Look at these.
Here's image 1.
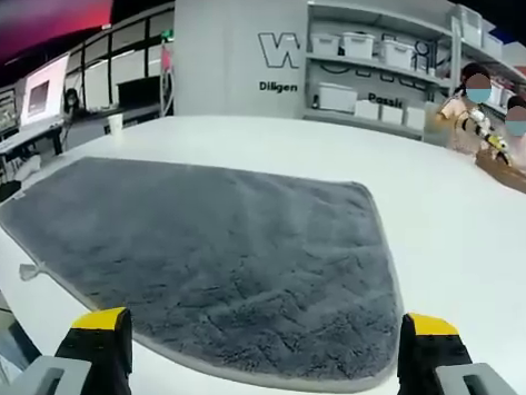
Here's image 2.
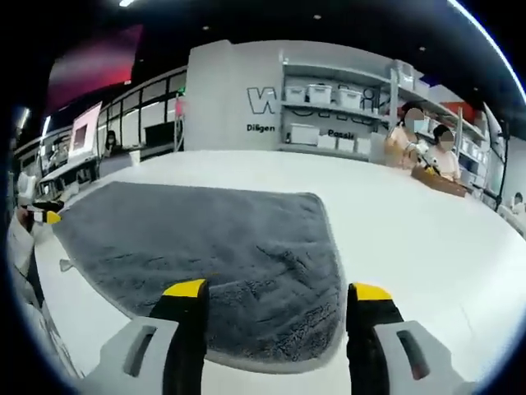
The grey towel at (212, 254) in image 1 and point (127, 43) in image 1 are 4839 mm apart.
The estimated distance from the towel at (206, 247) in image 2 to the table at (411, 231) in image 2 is 349 mm.
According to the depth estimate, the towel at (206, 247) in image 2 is 201 mm from the camera.
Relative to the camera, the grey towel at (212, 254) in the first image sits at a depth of 224 mm.
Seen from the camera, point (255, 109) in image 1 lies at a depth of 2800 mm.
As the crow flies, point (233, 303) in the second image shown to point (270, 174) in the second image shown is 440 mm.
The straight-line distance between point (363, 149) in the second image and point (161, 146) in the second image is 3093 mm.
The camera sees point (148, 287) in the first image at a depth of 178 mm.
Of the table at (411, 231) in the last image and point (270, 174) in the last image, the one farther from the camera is point (270, 174) in the last image.
